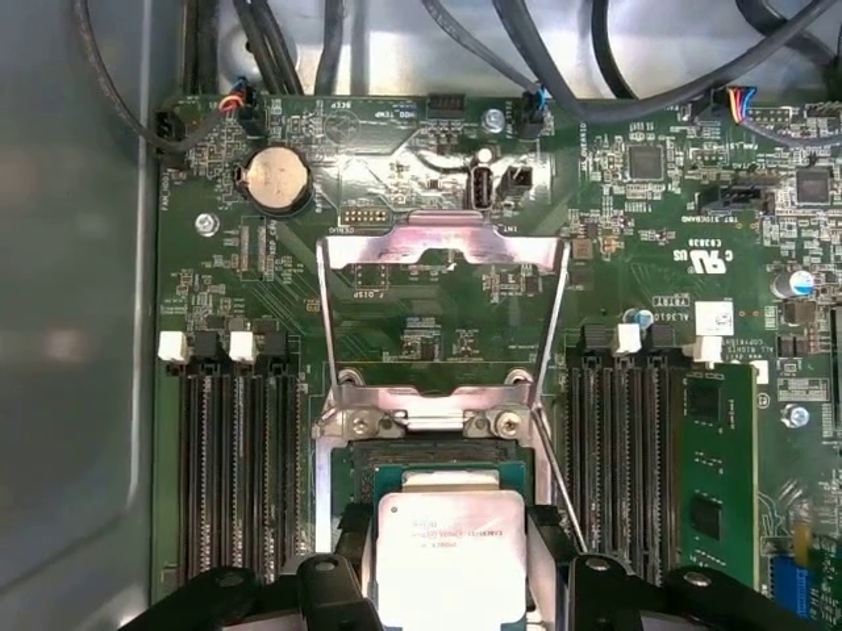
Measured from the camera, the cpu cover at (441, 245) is 12.5cm away.
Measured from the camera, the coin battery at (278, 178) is 16.6cm away.
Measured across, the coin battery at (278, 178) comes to 2.4cm.
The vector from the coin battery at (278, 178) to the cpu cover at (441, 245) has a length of 7.0cm.
